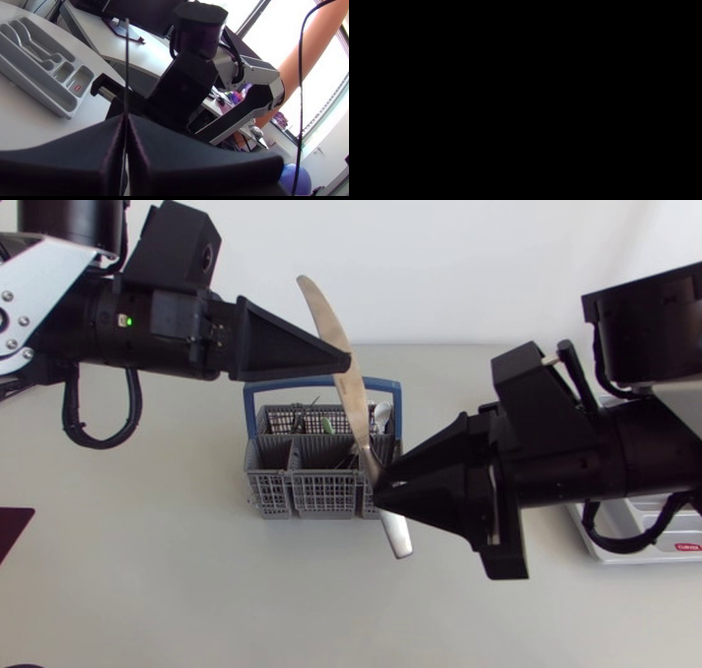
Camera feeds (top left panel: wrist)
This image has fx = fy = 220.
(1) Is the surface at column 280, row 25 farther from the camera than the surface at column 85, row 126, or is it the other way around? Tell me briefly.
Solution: The surface at column 280, row 25 is the more distant one.
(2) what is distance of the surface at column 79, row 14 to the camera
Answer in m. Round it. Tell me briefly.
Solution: 1.19 meters, roughly.
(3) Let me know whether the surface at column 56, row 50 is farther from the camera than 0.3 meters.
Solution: yes
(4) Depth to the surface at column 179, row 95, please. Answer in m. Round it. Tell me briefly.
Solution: About 0.22 meters.
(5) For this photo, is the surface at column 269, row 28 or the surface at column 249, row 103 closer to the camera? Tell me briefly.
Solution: That would be the surface at column 249, row 103.
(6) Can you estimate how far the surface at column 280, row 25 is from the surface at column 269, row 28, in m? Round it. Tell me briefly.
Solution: approx 0.17 meters
